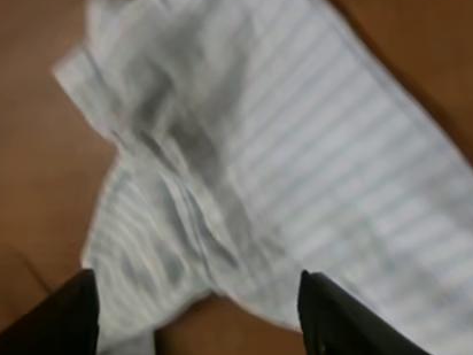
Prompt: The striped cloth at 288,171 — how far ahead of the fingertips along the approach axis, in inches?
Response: approximately 3.1 in

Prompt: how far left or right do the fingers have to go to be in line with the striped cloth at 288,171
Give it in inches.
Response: 1.4 in right

